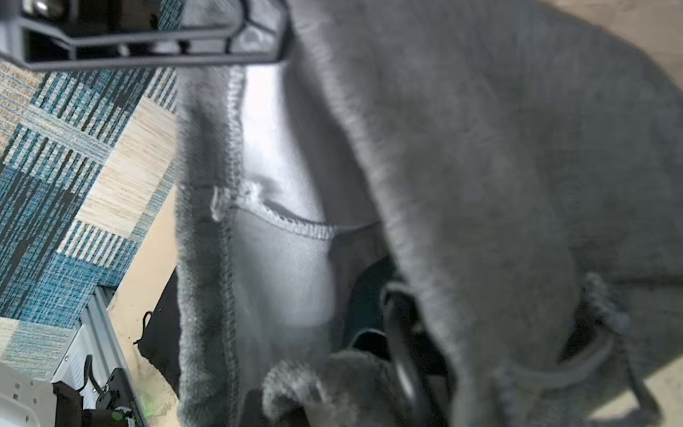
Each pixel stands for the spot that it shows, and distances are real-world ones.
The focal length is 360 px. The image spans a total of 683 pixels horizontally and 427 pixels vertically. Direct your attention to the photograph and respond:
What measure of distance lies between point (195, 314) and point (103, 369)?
0.599m

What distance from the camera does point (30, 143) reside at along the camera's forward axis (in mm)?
514

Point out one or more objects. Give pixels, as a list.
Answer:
- dark teal dryer (366, 304)

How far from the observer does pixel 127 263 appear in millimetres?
706

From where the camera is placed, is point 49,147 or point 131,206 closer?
point 49,147

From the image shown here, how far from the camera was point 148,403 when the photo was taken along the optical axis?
0.468m

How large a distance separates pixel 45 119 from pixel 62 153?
2.38 inches

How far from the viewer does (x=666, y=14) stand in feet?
1.056

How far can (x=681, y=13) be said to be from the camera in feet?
1.041

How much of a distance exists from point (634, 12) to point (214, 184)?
14.44 inches

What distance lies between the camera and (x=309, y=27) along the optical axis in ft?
0.277

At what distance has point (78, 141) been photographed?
56.5cm

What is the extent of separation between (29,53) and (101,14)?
24mm

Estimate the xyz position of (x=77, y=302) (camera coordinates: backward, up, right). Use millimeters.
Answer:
(-656, -173, -549)

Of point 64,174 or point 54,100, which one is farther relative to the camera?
point 64,174

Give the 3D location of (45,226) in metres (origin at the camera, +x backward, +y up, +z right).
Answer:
(-0.570, -0.023, -0.546)

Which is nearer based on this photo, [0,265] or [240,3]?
[240,3]

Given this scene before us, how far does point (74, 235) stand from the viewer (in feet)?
2.002
